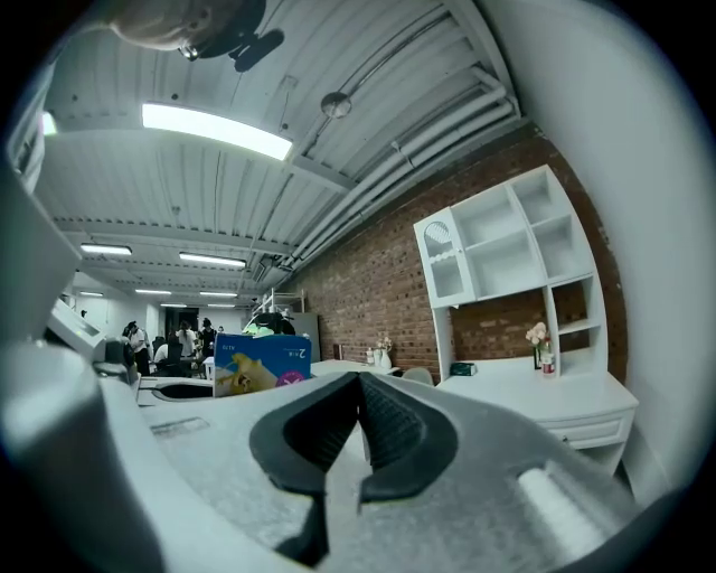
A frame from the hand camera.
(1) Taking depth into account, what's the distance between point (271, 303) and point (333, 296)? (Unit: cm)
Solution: roughly 157.0 centimeters
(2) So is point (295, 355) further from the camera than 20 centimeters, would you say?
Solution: no
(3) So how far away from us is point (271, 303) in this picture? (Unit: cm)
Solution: roughly 328.2 centimeters
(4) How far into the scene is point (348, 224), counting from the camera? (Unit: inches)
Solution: roughly 86.0 inches
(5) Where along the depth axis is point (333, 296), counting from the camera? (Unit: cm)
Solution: roughly 262.1 centimeters
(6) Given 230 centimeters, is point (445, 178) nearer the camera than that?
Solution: yes
